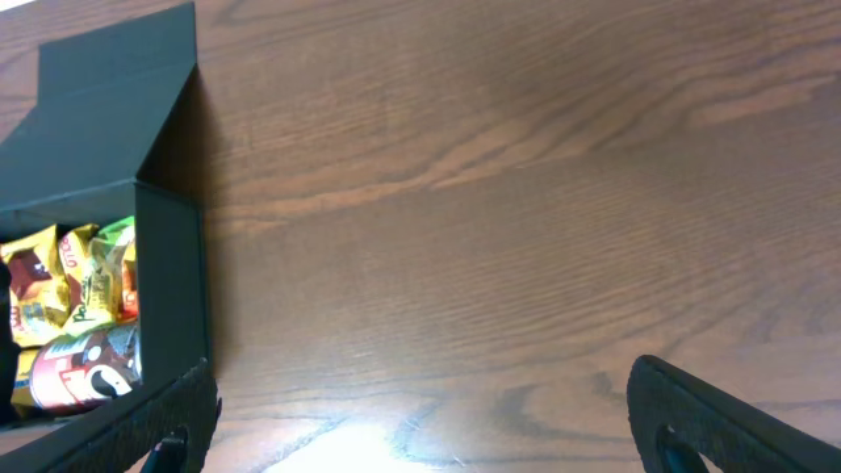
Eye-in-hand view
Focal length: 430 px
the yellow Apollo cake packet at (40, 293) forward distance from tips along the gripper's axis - 25.3 centimeters
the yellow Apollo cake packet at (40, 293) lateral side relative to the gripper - left
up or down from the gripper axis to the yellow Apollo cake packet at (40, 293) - down
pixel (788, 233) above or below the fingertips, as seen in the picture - above
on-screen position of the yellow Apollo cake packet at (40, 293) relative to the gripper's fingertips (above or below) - above
